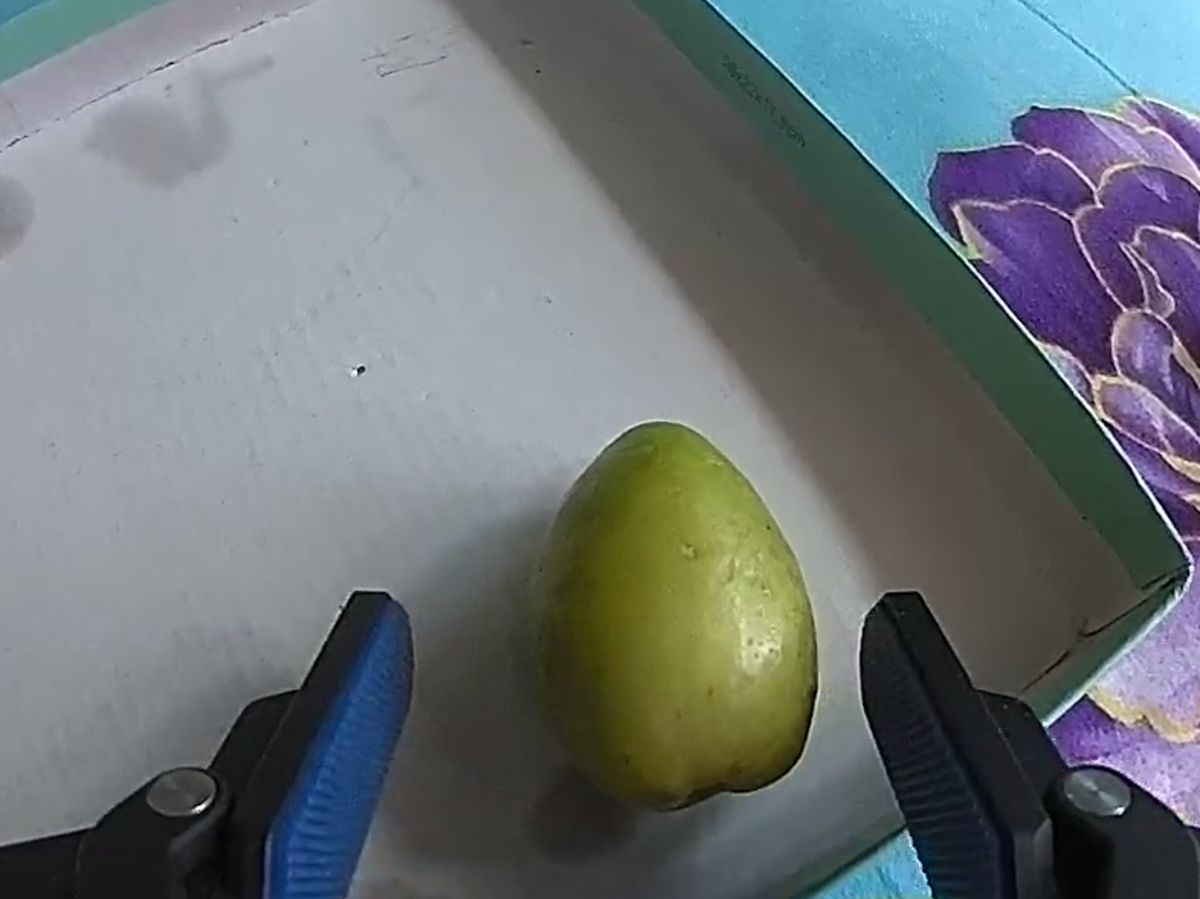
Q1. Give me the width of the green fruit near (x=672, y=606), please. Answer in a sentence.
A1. The physical width of the green fruit near (x=672, y=606) comes out to 3.5 cm.

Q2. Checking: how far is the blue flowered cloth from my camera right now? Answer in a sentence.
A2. The range from the camera to the blue flowered cloth is 19.8 cm.

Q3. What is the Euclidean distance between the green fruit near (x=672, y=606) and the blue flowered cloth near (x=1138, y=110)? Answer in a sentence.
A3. The segment joining the green fruit near (x=672, y=606) and the blue flowered cloth near (x=1138, y=110) has a length of 17.5 cm.

